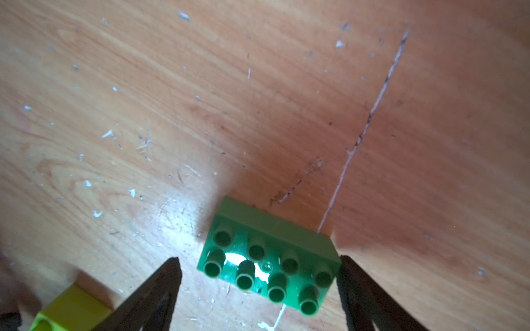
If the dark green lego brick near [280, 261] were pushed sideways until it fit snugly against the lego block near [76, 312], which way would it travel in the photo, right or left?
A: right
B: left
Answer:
B: left
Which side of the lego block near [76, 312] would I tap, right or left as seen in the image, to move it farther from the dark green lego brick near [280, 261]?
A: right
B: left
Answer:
A: right
